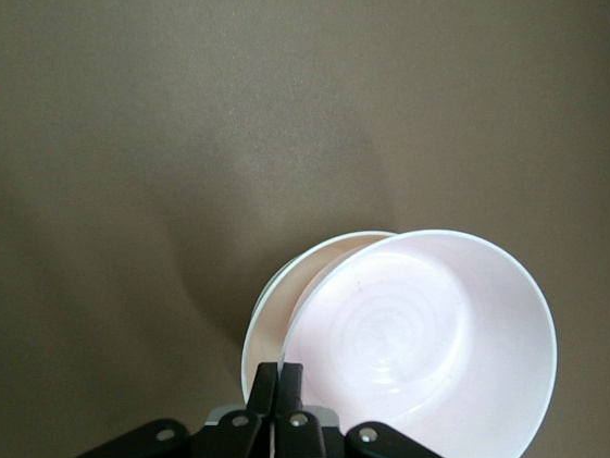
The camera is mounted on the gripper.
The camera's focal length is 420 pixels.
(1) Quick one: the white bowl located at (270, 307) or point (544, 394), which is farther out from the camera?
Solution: white bowl located at (270, 307)
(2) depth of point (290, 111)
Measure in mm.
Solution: 226
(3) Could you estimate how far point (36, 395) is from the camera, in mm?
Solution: 220
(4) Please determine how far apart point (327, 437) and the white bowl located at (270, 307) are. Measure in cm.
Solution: 11.6
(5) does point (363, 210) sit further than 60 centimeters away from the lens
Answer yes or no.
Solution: no
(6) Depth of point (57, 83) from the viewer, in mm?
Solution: 205
